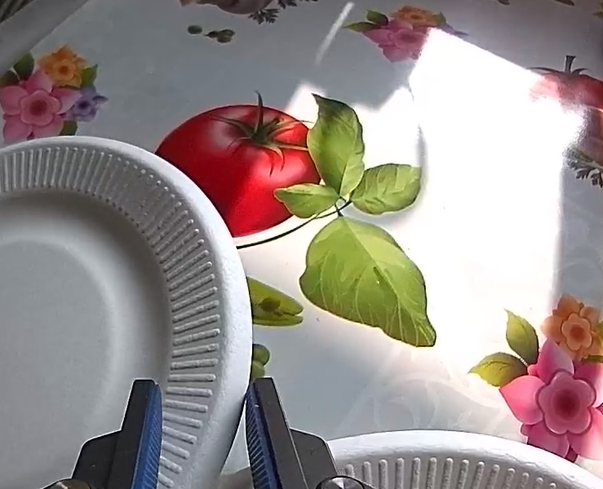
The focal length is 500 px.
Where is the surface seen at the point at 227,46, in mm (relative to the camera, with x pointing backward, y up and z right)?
(-236, 100, -34)

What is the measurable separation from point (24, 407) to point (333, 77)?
181 millimetres

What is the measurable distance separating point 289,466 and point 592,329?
4.53 inches

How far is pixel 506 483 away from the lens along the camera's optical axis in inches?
4.26

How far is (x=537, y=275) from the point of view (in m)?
0.16

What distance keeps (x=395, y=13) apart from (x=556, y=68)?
8.9 cm

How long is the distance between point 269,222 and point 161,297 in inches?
1.86

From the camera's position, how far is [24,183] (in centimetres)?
17.1

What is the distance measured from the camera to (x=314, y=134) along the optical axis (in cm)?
19.5

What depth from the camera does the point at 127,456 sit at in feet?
0.27

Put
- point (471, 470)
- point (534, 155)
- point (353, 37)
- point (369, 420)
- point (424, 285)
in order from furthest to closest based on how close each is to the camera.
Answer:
point (353, 37) > point (534, 155) > point (424, 285) > point (369, 420) > point (471, 470)

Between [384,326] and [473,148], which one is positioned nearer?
[384,326]

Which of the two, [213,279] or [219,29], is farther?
[219,29]

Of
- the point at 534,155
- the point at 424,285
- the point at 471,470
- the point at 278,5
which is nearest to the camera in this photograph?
the point at 471,470

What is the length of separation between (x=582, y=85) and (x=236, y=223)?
182 mm

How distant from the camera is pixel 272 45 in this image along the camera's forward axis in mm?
234

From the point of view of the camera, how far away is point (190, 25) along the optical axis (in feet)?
0.81

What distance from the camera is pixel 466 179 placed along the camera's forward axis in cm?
17.9

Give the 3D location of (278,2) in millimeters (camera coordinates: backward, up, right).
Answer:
(-259, 136, -8)

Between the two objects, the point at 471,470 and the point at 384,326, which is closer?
the point at 471,470

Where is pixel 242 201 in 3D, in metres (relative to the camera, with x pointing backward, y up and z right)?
(-0.179, 0.015, -0.021)

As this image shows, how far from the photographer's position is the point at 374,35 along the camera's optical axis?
23.4 cm

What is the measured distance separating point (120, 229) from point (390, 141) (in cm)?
10.7
